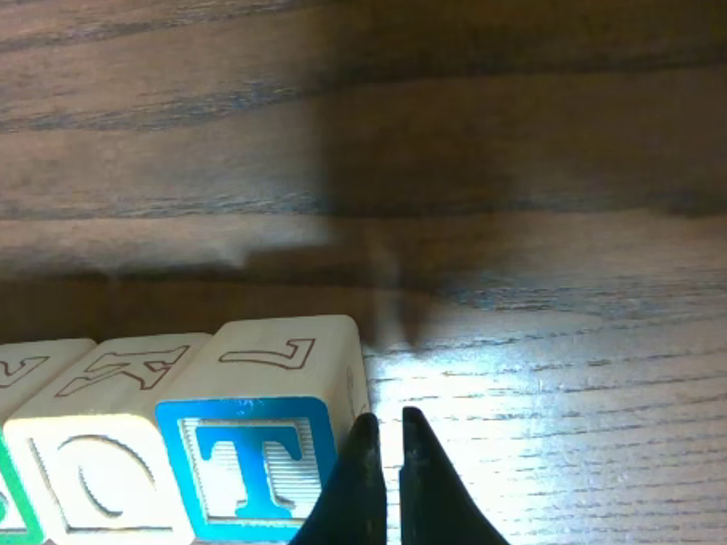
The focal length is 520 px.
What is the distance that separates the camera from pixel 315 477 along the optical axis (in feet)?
0.284

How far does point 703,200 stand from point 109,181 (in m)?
0.115

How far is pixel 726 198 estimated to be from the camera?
0.091m

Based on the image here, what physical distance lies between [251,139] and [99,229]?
0.131 ft

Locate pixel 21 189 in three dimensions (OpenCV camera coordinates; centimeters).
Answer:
(-7.3, -1.8, 11.0)

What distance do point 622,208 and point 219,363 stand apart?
7.9 centimetres

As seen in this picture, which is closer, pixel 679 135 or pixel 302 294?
pixel 679 135

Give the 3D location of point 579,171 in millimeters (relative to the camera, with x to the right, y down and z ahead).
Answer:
(39, -18, 93)

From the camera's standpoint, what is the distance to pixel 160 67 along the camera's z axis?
98 millimetres

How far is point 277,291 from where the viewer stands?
0.362ft

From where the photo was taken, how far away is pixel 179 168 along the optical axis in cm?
10.4

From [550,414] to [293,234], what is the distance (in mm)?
67

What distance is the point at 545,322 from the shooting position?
10.4 centimetres

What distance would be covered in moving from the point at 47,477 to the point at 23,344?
0.040 meters

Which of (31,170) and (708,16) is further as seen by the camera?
(31,170)

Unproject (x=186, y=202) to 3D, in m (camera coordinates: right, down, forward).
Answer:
(-0.036, -0.014, 0.106)

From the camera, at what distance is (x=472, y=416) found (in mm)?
114

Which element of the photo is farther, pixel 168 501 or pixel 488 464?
pixel 488 464

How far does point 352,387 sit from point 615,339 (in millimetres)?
54

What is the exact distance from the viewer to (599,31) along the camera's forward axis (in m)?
0.085

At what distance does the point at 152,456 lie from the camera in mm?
90
